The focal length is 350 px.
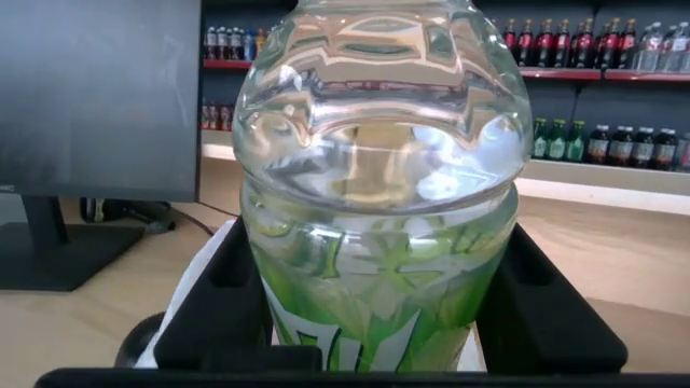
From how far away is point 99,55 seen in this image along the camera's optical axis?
47.5cm

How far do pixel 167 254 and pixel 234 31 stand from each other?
1.53m

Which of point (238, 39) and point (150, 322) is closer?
point (150, 322)

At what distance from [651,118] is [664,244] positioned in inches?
62.62

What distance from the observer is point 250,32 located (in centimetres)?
178.5

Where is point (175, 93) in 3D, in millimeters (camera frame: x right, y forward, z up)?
(-229, 474, 135)

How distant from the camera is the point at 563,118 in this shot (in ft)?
5.56

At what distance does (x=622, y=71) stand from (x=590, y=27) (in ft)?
0.74

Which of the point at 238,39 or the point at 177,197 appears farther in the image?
the point at 238,39

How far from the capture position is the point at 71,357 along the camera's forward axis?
34.4 centimetres

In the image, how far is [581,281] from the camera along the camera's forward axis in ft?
1.59

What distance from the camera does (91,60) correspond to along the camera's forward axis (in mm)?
475

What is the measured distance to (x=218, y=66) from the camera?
1.80 meters

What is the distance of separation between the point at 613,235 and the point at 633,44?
4.694 feet

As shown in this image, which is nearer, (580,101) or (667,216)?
(667,216)

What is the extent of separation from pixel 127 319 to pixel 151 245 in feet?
0.65

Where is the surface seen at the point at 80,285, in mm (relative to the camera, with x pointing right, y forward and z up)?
(-346, 458, -120)

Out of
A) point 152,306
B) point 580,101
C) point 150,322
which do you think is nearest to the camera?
point 150,322

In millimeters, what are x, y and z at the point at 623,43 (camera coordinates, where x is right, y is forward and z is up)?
(1130, 1428, 608)

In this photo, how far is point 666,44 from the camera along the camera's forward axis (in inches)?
54.89

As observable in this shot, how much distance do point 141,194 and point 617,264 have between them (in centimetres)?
64.4

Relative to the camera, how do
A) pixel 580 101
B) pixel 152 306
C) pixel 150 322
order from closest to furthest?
pixel 150 322, pixel 152 306, pixel 580 101

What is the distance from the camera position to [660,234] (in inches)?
17.34
